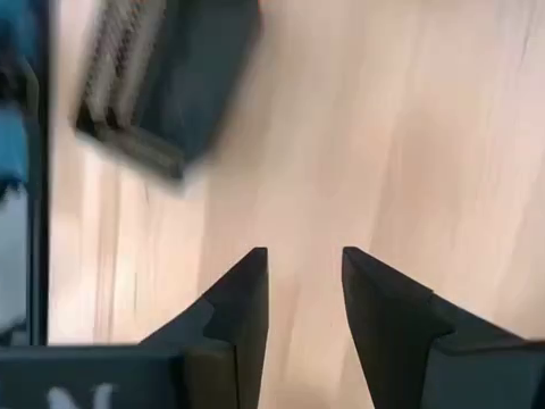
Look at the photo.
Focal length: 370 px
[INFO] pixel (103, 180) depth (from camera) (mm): 365
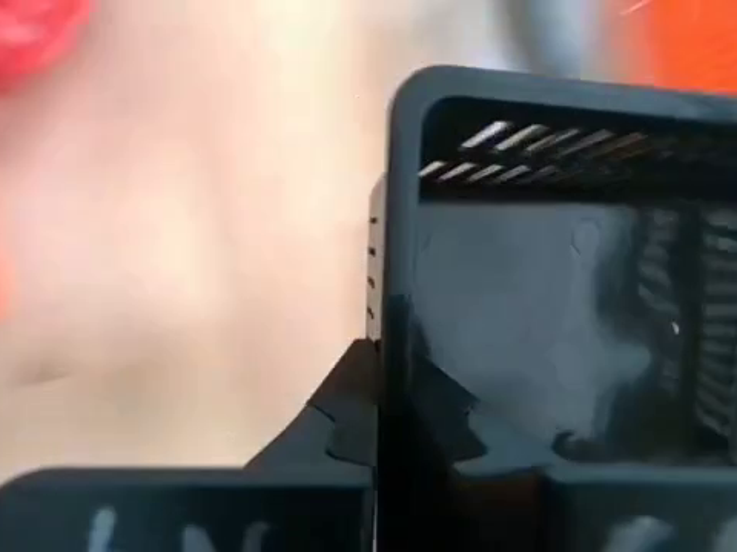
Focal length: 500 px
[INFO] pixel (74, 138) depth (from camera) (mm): 224
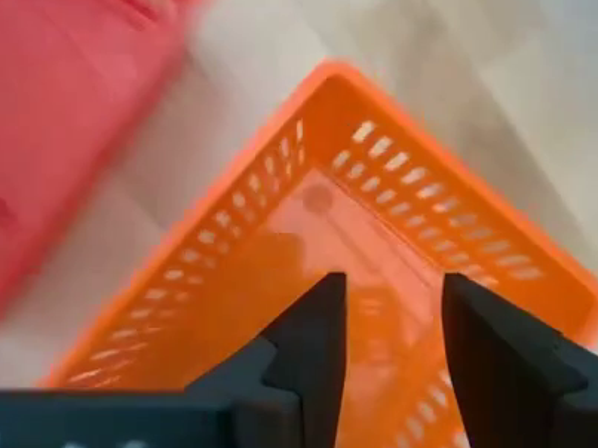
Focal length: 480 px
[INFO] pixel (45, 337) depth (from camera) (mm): 174
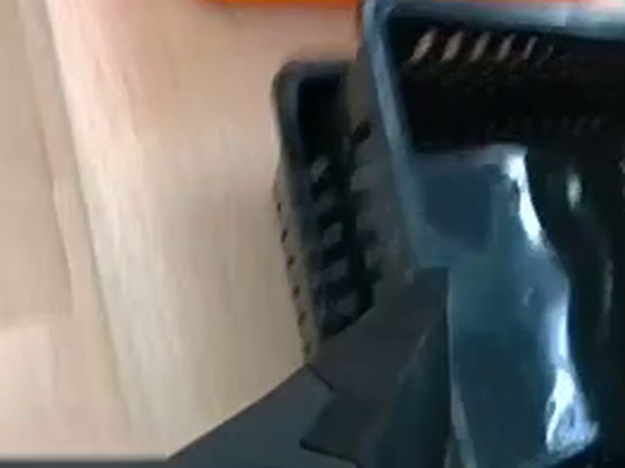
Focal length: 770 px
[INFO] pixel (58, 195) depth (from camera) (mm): 337
